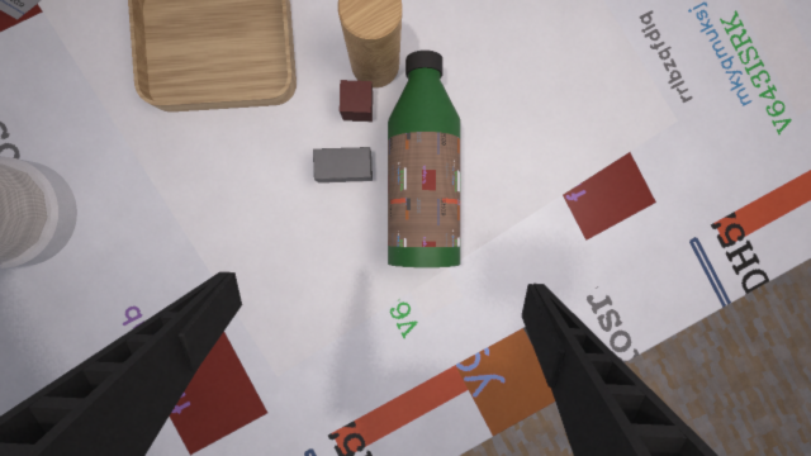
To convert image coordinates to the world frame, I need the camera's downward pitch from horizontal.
88°

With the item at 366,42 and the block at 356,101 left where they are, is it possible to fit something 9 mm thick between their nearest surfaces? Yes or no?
no

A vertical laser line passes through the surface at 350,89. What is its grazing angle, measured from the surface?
90°

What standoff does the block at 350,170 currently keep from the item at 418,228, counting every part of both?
14 mm

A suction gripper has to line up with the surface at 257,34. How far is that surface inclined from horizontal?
0°

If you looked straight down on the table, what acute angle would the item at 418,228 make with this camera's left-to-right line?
90°

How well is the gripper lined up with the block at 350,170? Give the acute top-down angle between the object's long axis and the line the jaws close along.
5°

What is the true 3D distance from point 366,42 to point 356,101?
58 mm

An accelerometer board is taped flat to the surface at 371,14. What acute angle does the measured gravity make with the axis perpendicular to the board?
0°

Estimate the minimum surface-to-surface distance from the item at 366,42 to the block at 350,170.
57 mm

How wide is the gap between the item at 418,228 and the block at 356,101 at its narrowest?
16 mm

